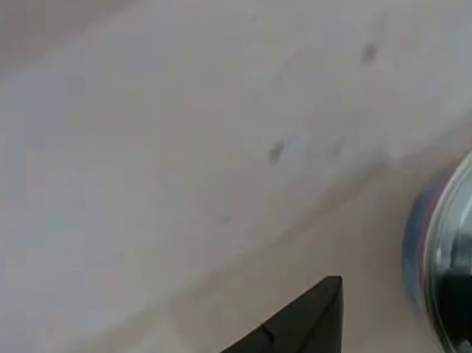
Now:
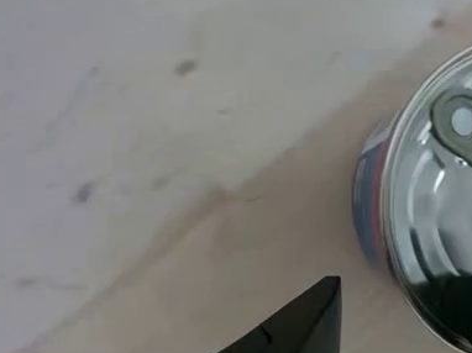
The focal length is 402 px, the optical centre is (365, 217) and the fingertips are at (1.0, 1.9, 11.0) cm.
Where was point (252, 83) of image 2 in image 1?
[422, 68]
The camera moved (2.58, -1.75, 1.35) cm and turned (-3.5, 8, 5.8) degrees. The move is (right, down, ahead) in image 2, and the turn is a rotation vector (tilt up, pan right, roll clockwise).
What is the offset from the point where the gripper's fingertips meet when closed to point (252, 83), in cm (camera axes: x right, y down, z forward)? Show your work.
In image 1: (422, 68)
Lens distortion: small
With the camera's turn undone = (422, 68) rotated by (3.5, -8, -5.8) degrees = (349, 38)
Disparity in x = 349 - 252 = 97 px
Pixels from centre = 349 - 365 = -16 px
Depth = (focal length · move right - pixels from centre · move ahead) / disparity = (402 · 2.58 - (-16) · 1.35) / 97 = (1037.16 - (-21.6)) / 97 = 1058.76 / 97 = 10.9 cm
Right of the camera = (x - centre x) · depth / focal length = (252 - 365) · 10.9 / 402 = -3.1 cm
Down from the camera = (y - centre y) · depth / focal length = (83 - 217) · 10.9 / 402 = -3.6 cm
From the fingertips = (right, down, depth) - fingertips = (-3.1, -3.6, 10.9) - (1.0, 1.9, 11.0) = (-4.1, -5.5, -0.1) cm
Would closing now pinch that exact spot? no
